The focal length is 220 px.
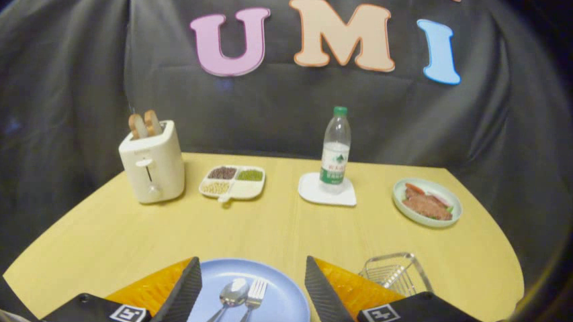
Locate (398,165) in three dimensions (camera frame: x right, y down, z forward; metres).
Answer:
(0.416, 0.012, 0.738)

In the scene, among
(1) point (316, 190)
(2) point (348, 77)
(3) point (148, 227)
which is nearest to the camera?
(3) point (148, 227)

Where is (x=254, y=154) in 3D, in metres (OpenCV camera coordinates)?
(-0.120, -0.028, 0.816)

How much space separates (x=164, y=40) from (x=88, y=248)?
2.755ft

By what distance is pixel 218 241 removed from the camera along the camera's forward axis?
0.378 metres

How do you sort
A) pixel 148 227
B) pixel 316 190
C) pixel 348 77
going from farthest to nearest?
1. pixel 348 77
2. pixel 316 190
3. pixel 148 227

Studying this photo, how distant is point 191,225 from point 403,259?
436 mm

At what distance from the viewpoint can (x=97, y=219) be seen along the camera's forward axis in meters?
0.382

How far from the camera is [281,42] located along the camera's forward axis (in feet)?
2.039

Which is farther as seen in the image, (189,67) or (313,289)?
(189,67)

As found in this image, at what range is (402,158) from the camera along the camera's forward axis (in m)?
0.727

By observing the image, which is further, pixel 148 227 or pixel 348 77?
pixel 348 77

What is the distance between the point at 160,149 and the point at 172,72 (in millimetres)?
475

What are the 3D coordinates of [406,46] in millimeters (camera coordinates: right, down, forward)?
(418, -445, 559)

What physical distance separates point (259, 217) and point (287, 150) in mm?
387

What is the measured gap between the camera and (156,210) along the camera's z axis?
1.476ft

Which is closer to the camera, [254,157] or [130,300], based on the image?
[130,300]

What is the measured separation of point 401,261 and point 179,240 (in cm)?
43.1

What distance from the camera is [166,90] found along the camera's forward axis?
73.3 cm

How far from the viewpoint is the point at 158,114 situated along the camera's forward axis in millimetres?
785

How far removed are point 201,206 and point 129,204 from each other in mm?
209

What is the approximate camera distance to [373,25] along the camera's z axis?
0.548m

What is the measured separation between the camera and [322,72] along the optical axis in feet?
2.136
